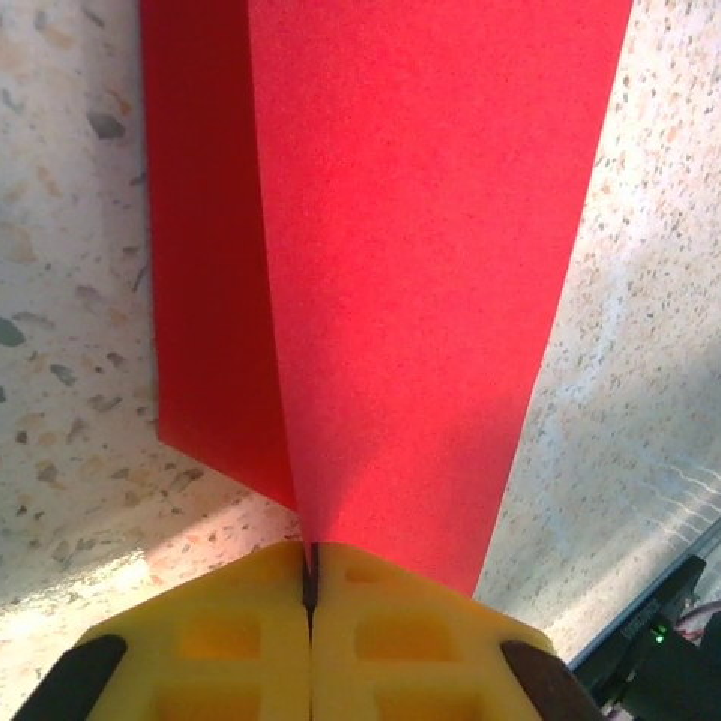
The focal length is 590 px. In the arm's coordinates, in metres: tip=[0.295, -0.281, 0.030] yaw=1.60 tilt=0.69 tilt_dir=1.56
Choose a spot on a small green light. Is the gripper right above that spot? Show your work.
Small green light: pixel (658, 633)
Where the gripper would land: (244, 509)
Offset right in the picture ≈ 0.290 m
Offset up in the picture ≈ -0.262 m
Picture right, in the arm's axes = (cos(yaw), sin(yaw)) = (cos(1.60), sin(1.60)) = (-0.029, 1.000)
Picture up, in the arm's axes = (-sin(yaw), cos(yaw)) = (-1.000, -0.029)
Move = offset right × picture right + offset up × picture up = 0.290 × (-0.029, 1.000) + (-0.262) × (-1.000, -0.029) = (0.254, 0.298) m
New position = tip + move = (0.295, -0.281) + (0.254, 0.298) = (0.549, 0.017) m
Length of the move = √(0.254² + 0.298²) = 0.392 m
Lined up (within 0.02 m)? 0.392 ≥ 0.02, so no
